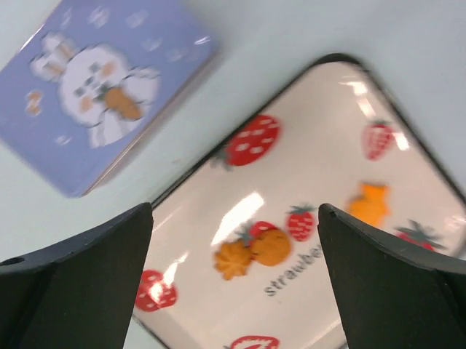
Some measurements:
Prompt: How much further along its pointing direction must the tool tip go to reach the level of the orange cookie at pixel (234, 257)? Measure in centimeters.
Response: The orange cookie at pixel (234, 257): 4.4 centimeters.

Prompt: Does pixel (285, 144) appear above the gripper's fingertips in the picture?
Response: Yes.

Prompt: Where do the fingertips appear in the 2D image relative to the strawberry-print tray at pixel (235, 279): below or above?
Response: The fingertips appear above the strawberry-print tray at pixel (235, 279) in the 2D image.

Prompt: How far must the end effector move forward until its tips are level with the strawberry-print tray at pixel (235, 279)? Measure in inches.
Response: Estimated 1.2 inches.

